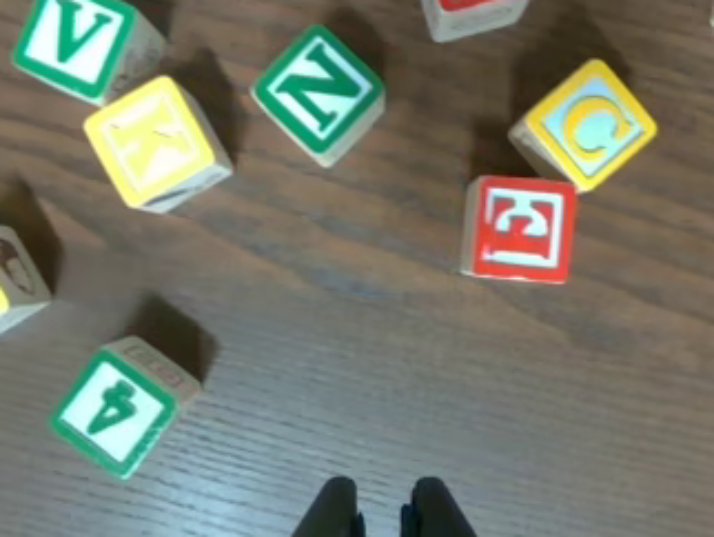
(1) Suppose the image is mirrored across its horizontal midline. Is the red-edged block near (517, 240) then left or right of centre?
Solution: right
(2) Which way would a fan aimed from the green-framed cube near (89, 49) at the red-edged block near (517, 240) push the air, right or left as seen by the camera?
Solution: right
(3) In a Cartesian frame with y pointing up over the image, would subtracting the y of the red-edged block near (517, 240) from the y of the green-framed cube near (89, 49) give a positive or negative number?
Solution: positive
